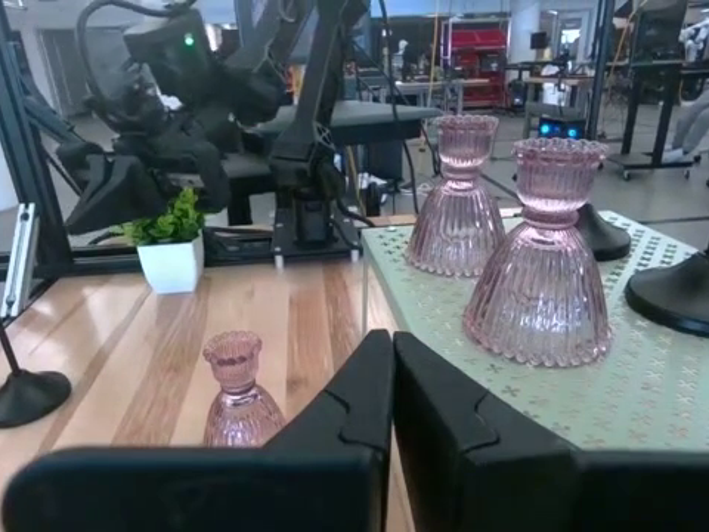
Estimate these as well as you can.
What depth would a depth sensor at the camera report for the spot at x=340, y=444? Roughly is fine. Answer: The estimated depth of the spot at x=340, y=444 from the camera is 59 millimetres.
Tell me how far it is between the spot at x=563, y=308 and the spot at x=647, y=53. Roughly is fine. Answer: The distance separating the spot at x=563, y=308 and the spot at x=647, y=53 is roughly 5051 millimetres.
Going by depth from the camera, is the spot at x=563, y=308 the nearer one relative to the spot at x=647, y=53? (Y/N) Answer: Y
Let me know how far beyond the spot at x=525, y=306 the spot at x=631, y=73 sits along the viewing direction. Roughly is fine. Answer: The spot at x=631, y=73 is farther from the camera than the spot at x=525, y=306 by 4071 millimetres.
